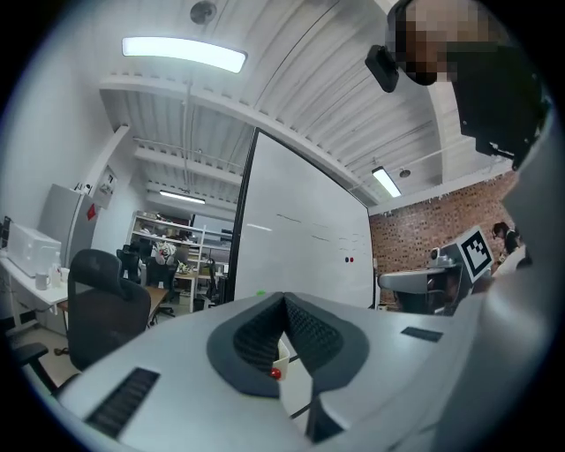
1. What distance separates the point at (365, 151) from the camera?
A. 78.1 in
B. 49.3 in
A
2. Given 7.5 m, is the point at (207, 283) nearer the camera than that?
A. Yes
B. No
A
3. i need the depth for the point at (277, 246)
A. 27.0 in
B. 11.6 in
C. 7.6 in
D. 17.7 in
D
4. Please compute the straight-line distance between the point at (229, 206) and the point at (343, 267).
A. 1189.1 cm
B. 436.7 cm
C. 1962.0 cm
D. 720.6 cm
B
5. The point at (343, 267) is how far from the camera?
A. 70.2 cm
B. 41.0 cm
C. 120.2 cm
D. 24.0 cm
A
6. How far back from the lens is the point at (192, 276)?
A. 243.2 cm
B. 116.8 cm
A
